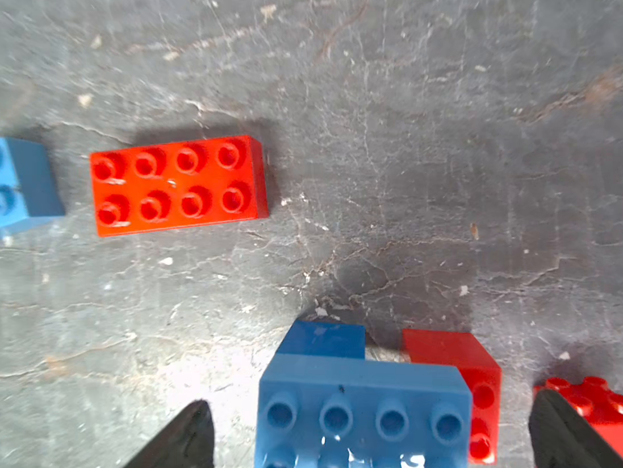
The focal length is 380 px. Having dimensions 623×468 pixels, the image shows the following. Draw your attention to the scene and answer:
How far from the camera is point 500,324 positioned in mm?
163

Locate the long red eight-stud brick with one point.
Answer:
[179, 185]

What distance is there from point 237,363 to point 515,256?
13.3cm

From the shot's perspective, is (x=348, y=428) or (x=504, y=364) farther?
(x=504, y=364)

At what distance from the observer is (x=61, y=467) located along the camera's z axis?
194 mm

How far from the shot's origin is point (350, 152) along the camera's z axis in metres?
0.168

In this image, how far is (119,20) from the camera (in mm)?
180

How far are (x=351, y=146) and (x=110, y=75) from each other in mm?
111

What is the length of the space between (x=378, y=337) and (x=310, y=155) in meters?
0.082

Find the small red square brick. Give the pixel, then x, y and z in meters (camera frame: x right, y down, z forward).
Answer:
(609, 421), at (0.111, 0.065, 0.130)

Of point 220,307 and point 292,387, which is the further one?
point 220,307

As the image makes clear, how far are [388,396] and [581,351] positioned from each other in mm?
108

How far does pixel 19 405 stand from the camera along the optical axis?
0.642 ft

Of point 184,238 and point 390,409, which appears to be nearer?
point 390,409

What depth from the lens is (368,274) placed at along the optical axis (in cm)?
17.0

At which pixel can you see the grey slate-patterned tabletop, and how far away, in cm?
(598, 60), 15.0 cm

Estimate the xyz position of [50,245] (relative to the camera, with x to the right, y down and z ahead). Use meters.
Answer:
(-0.114, 0.004, 0.191)

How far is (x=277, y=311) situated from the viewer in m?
0.177

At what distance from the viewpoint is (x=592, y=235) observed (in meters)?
0.155

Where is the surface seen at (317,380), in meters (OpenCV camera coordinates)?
(0.003, 0.041, 0.117)
